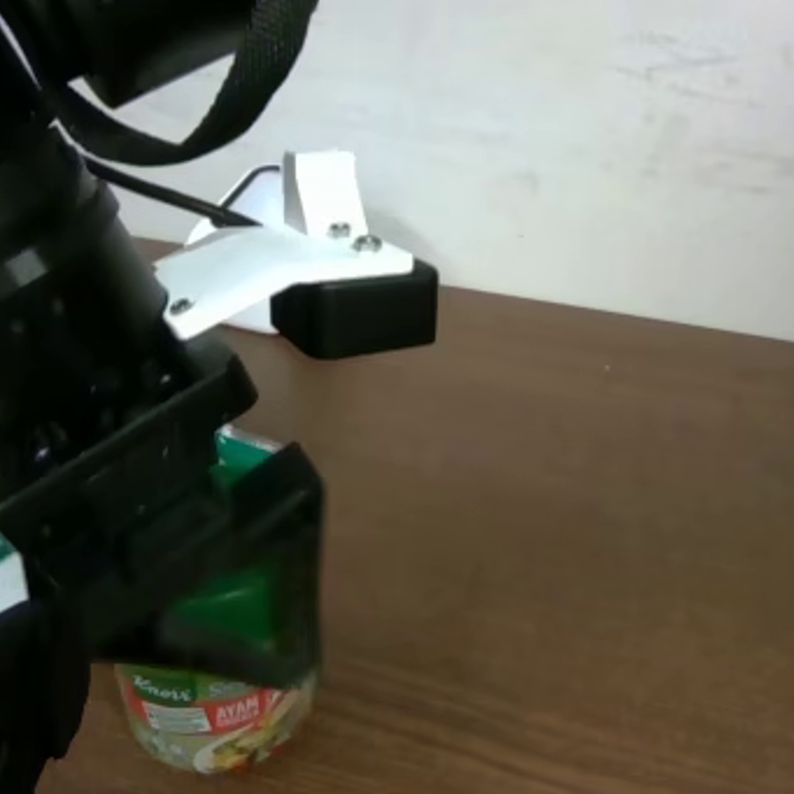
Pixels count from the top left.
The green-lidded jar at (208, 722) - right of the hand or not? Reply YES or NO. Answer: NO
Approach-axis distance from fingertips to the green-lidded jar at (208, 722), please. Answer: 94 millimetres forward.
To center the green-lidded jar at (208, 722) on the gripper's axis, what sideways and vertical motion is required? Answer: 73 millimetres left, then 124 millimetres down.
